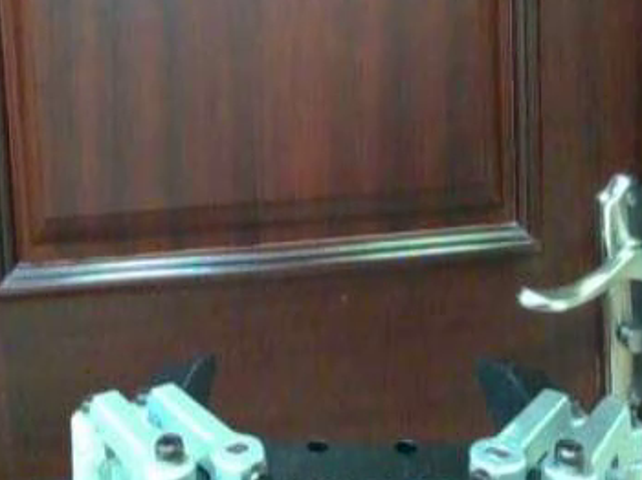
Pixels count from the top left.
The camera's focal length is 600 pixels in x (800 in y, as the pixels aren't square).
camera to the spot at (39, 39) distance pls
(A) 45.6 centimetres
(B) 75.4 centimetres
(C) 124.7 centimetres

(A) 45.6 centimetres

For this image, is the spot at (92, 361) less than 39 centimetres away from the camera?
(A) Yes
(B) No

(B) No

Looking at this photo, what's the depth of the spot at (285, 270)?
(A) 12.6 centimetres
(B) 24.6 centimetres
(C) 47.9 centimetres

(C) 47.9 centimetres

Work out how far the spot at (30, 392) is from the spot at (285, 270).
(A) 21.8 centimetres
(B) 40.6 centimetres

(A) 21.8 centimetres

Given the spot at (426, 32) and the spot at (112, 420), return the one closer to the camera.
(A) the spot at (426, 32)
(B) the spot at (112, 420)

(B) the spot at (112, 420)

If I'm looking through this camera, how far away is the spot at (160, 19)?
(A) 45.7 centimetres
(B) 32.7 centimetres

(A) 45.7 centimetres

